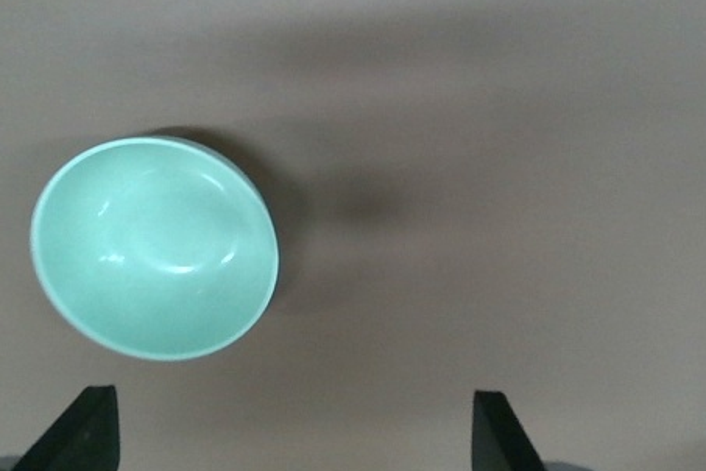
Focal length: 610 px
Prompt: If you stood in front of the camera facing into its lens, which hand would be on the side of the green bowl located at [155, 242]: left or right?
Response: right

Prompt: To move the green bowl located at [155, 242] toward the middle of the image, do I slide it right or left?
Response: right

